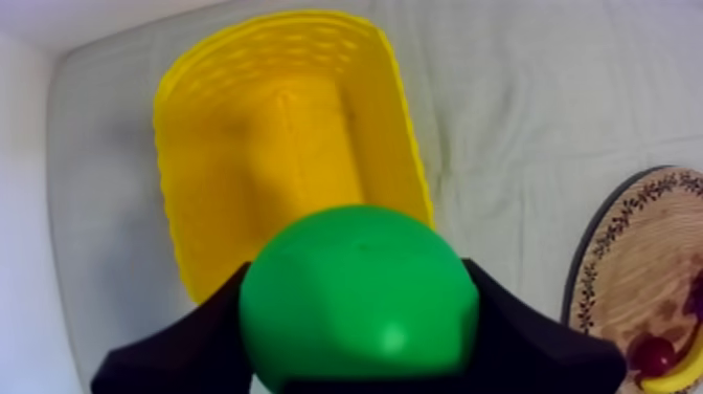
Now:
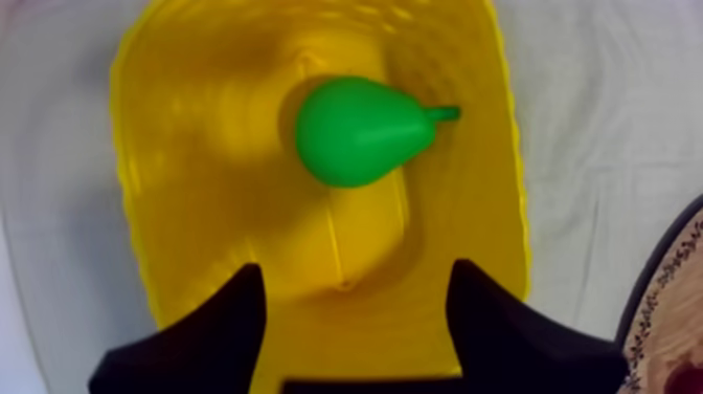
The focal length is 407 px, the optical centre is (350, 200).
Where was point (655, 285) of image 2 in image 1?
[591, 256]
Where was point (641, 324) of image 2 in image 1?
[584, 293]
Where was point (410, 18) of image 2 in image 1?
[349, 60]
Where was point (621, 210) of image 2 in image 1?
[548, 194]
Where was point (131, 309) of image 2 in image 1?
[156, 291]
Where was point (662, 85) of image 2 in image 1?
[578, 89]
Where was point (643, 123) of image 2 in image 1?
[561, 121]
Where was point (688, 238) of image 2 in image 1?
[619, 214]
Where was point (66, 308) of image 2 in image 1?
[102, 295]
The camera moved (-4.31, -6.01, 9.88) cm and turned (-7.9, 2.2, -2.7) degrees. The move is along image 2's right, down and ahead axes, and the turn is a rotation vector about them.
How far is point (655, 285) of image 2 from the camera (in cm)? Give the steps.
Same point in image 1: (591, 256)
Lens distortion: too large to triangulate
Depth: about 29.1 cm
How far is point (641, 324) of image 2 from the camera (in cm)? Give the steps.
Same point in image 1: (584, 293)
Lens distortion: too large to triangulate
Depth: about 29.7 cm
